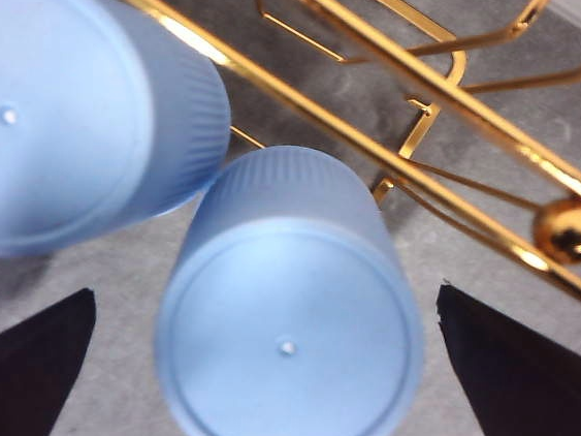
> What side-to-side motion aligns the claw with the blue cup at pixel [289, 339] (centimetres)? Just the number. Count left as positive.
-0.4
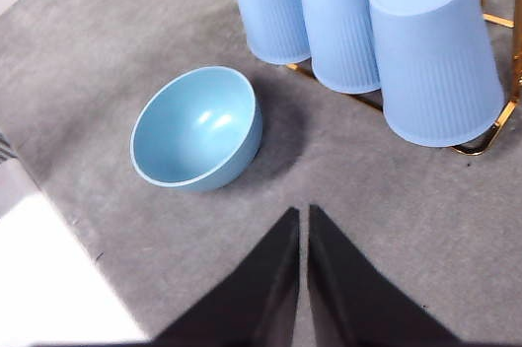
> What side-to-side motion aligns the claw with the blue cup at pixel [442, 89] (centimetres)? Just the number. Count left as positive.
-8.4
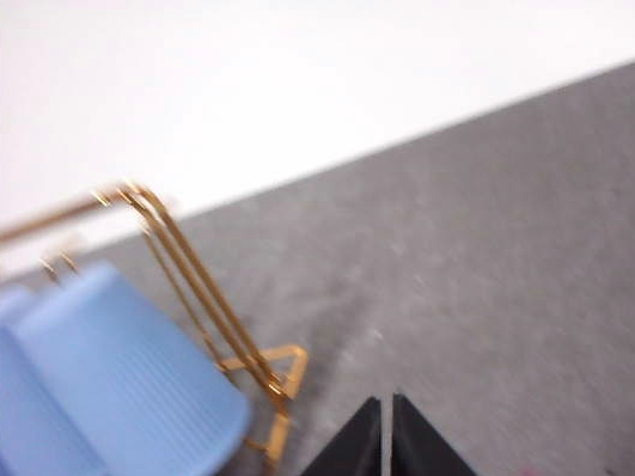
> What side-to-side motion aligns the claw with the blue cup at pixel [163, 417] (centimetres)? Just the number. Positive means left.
11.2
